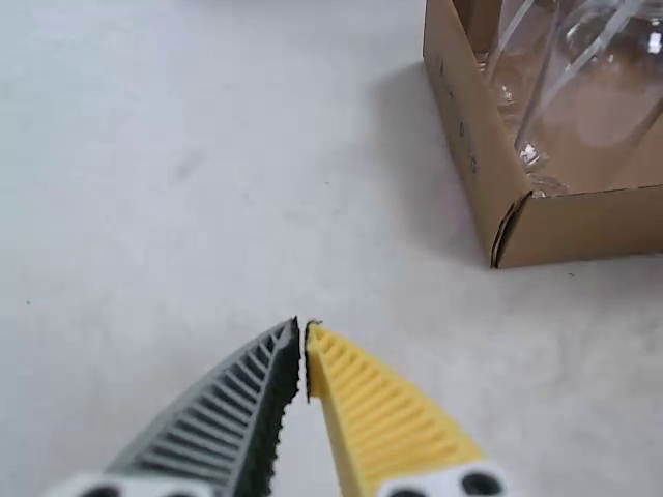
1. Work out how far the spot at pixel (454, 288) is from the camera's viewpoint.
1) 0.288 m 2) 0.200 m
2
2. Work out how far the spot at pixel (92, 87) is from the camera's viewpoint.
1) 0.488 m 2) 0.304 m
2
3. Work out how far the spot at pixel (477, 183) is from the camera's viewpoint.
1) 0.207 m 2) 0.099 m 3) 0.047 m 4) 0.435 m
1
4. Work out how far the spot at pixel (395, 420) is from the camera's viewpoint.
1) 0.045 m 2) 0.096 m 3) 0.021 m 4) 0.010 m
2
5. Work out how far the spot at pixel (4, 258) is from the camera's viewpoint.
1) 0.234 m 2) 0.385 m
1
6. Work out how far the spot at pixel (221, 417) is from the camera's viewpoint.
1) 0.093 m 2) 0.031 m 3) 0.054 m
1
